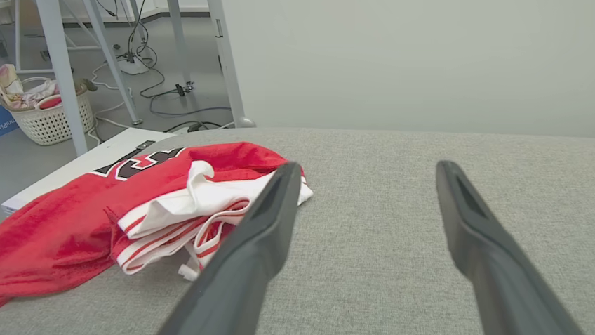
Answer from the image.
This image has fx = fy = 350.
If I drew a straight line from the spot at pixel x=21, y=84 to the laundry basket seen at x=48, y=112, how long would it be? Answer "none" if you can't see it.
7.2 in.
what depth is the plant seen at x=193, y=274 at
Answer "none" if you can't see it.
none
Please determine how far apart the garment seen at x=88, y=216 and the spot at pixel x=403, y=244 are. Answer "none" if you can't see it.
10.3 in.
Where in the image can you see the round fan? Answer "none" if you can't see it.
none
